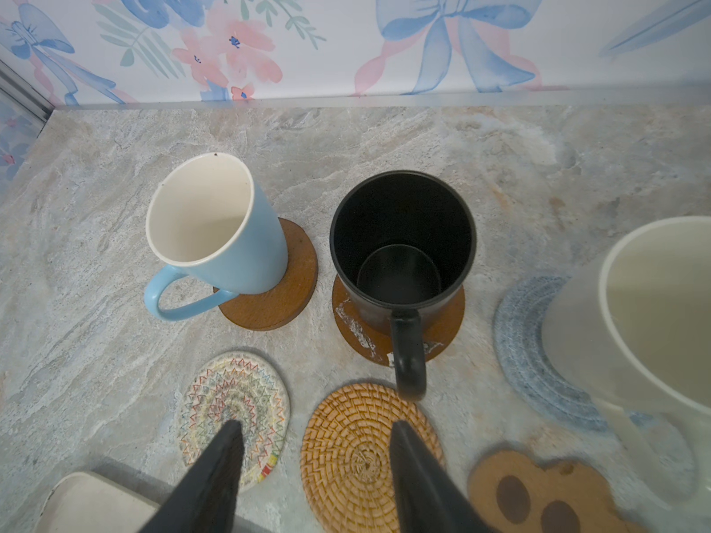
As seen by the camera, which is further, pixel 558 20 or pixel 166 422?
pixel 558 20

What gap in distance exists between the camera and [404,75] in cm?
35.3

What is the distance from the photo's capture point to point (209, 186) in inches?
8.72

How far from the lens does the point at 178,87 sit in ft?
1.339

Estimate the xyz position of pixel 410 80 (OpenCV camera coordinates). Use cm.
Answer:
(6.0, -20.2, 35.8)

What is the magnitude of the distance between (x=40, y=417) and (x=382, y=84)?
20.29 inches

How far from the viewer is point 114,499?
9.33 inches

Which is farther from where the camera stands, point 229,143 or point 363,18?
point 229,143

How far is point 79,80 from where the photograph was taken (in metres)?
0.421

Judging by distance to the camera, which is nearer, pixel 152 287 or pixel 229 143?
pixel 152 287

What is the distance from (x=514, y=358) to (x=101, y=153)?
22.01 inches

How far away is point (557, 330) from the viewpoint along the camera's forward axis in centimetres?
20.0

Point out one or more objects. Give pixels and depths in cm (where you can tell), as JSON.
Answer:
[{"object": "grey-blue coaster", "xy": [521, 355], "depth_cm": 24.1}, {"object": "cream mug", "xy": [678, 318]}]

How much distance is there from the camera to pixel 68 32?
13.91 inches

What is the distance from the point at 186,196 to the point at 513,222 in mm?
275

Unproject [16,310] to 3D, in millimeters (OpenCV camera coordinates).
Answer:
(-427, 52, 322)

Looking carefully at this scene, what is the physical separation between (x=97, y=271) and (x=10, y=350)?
0.134 metres

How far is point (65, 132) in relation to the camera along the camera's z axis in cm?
42.4
